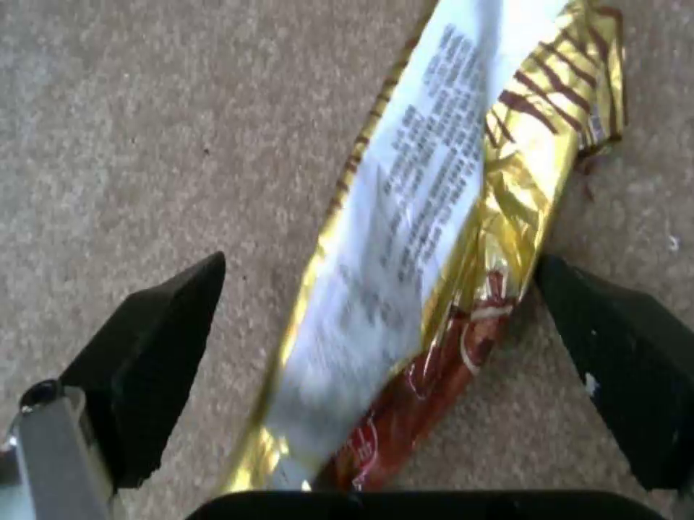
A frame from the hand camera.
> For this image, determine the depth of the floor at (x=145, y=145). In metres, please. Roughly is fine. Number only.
0.17
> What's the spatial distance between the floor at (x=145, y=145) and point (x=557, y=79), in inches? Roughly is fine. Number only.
7
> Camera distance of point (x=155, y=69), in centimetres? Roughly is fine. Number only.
18
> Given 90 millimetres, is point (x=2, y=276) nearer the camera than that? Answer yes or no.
no
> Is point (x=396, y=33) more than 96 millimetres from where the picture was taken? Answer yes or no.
yes
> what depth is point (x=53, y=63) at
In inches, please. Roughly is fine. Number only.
7
